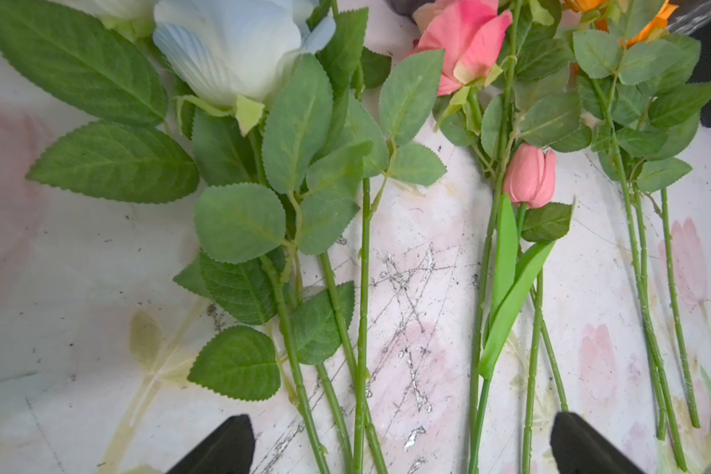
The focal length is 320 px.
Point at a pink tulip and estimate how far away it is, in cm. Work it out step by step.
Location: (530, 177)
Endpoints: (525, 202), (539, 148)
Size in the image = √((539 - 525)² + (202 - 148)²) = 56 px
True size ≈ 3.8 cm
Depth = focal length · true size / size in the image = 320 · 3.8 / 56 = 21.7 cm
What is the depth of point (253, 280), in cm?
16.5
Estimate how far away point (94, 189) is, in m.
0.121
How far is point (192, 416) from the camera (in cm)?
16.0
